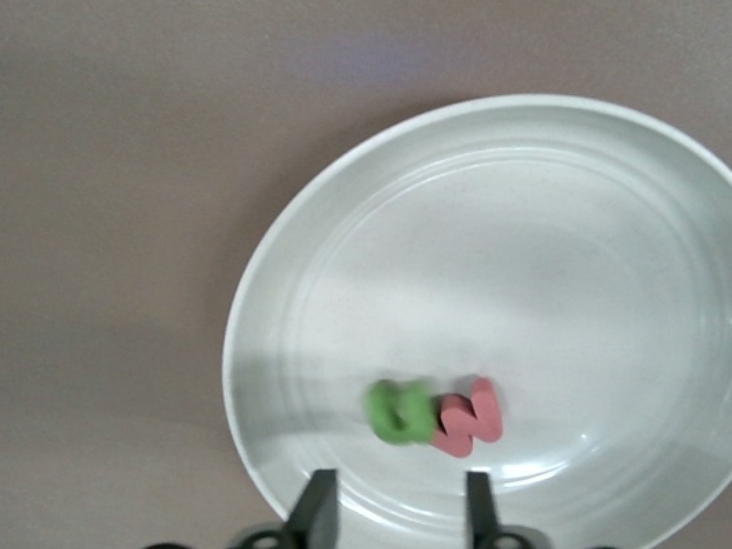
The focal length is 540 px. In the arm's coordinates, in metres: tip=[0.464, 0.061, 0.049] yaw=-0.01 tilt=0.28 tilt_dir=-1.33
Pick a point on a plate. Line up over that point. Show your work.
Plate: pixel (550, 246)
Going straight down, the gripper lands at: (401, 429)
Offset right in the picture: about 0.053 m
Offset up in the picture: about 0.068 m
Picture right, in the arm's axes = (cos(yaw), sin(yaw)) = (cos(-0.01), sin(-0.01)) = (1.000, -0.010)
Picture up, in the arm's axes = (-sin(yaw), cos(yaw)) = (0.010, 1.000)
Move = offset right * picture right + offset up * picture up = 0.053 * (1.000, -0.010) + 0.068 * (0.010, 1.000) = (0.054, 0.067) m
New position = tip + move = (0.464, 0.061) + (0.054, 0.067) = (0.518, 0.128) m
Length of the move = sqrt(0.054^2 + 0.067^2) = 0.086 m
Lined up to begin with (within 0.02 m)? 0.086 >= 0.02, so no
